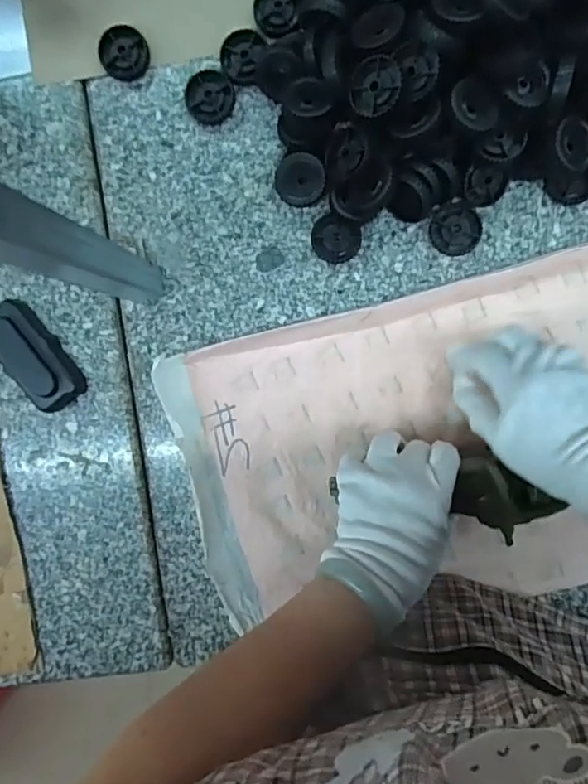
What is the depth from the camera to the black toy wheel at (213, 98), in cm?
49.0
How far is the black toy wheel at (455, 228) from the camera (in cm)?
48.2
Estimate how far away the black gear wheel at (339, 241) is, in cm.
49.3
